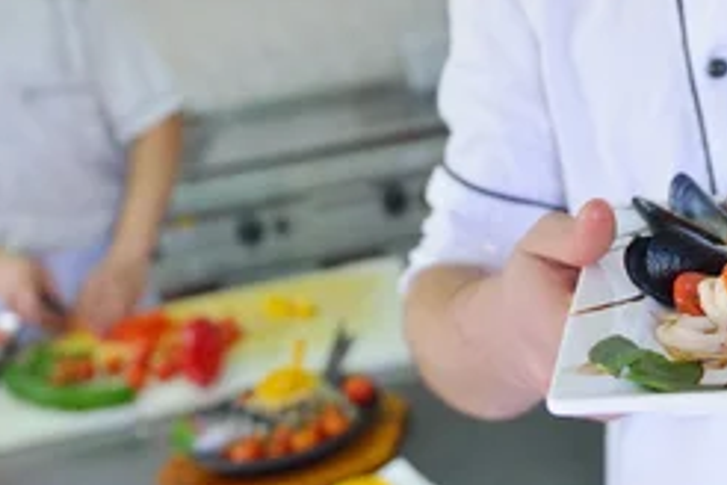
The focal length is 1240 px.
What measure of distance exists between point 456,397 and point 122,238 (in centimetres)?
120

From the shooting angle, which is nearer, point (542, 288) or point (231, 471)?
point (542, 288)

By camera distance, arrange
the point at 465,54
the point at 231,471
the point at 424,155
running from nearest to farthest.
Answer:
1. the point at 465,54
2. the point at 231,471
3. the point at 424,155

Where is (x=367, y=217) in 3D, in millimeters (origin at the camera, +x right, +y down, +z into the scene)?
(13, -61, 2967)

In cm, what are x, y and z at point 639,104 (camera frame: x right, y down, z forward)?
(22, -11, 95)

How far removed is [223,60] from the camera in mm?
3414

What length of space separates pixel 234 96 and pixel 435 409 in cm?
212

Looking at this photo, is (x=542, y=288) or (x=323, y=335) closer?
(x=542, y=288)

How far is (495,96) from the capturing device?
39.0 inches

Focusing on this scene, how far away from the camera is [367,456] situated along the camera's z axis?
1347 mm

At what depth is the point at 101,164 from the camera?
2380mm

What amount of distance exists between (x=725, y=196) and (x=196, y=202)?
2.19m

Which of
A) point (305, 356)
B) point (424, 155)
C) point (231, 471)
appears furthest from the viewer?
point (424, 155)

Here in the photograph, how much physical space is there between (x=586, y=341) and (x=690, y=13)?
358 mm

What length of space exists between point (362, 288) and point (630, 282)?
108 cm

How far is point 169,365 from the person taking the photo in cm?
165

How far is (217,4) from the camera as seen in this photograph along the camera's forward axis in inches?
133

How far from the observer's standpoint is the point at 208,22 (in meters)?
3.39

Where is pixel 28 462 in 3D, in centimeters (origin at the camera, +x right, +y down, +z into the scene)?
(-37, 24, 152)

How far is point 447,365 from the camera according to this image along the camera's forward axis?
975 millimetres

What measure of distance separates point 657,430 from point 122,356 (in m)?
0.88

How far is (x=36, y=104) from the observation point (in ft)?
7.84
